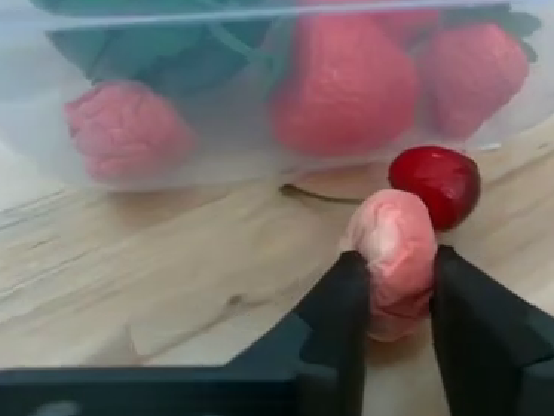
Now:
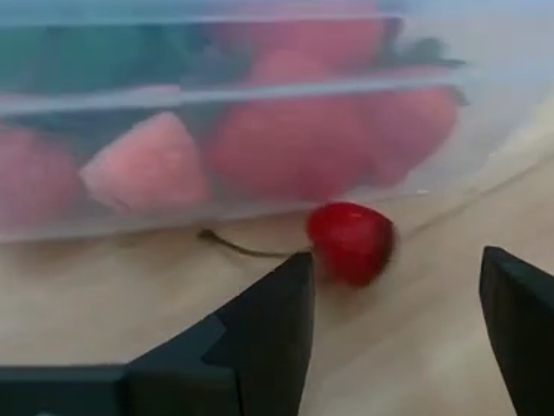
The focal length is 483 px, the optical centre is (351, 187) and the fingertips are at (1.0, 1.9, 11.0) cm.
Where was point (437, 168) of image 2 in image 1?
[506, 123]
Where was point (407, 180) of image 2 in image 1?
[479, 132]
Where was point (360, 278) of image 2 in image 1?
[444, 217]
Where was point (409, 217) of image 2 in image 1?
[485, 167]
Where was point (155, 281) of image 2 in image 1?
[244, 228]
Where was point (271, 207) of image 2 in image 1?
[346, 160]
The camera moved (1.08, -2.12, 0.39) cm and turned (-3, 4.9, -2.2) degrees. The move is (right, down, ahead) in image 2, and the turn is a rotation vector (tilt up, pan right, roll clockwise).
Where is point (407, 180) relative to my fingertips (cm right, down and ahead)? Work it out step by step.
Same point in image 1: (479, 132)
Lens distortion: small
Corrected for the turn = (479, 132) rotated by (3, -4.9, 2.2) degrees = (439, 112)
Shift in y = 112 - 180 = -68 px
Pixels from centre = 112 - 187 = -75 px
Depth = (focal length × move down - pixels from centre × move ahead) / shift = (483 × (-2.12) - (-75) × 0.39) / (-68) = (-1023.96 - (-29.25)) / (-68) = -994.71 / (-68) = 14.6 cm
Right of the camera = (x - centre x) × depth / focal length = (407 - 351) × 14.6 / 483 = 1.7 cm
Down from the camera = (y - centre y) × depth / focal length = (180 - 187) × 14.6 / 483 = -0.2 cm
From the fingertips = (right, down, depth) - fingertips = (1.7, -0.2, 14.6) - (1.0, 1.9, 11.0) = (0.7, -2.1, 3.6) cm
Between the fingers? no
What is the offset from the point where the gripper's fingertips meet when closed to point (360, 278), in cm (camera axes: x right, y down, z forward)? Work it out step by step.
Same point in image 1: (444, 217)
Lens distortion: small
Corrected for the turn = (444, 217) rotated by (3, -4.9, 2.2) degrees = (401, 194)
Shift in y = 194 - 278 = -84 px
Pixels from centre = 194 - 187 = 7 px
Depth = (focal length × move down - pixels from centre × move ahead) / shift = (483 × (-2.12) - 7 × 0.39) / (-84) = (-1023.96 - 2.73) / (-84) = -1026.69 / (-84) = 12.2 cm
Right of the camera = (x - centre x) × depth / focal length = (360 - 351) × 12.2 / 483 = 0.2 cm
Down from the camera = (y - centre y) × depth / focal length = (278 - 187) × 12.2 / 483 = 2.3 cm
From the fingertips = (right, down, depth) - fingertips = (0.2, 2.3, 12.2) - (1.0, 1.9, 11.0) = (-0.8, 0.4, 1.2) cm
Between the fingers? maybe
